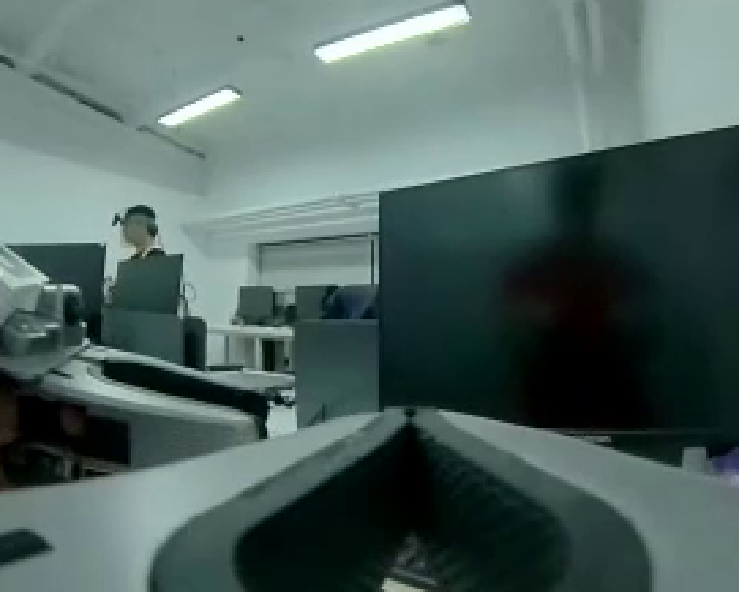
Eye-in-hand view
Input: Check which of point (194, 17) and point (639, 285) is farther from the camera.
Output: Point (194, 17).
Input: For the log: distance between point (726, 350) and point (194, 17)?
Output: About 4.21 metres.
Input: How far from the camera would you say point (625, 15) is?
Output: About 2.23 metres.
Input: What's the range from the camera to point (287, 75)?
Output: About 4.00 metres.
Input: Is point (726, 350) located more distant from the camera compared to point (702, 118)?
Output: No.
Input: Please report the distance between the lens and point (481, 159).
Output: About 3.55 metres.
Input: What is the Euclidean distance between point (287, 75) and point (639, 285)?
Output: About 4.44 metres.
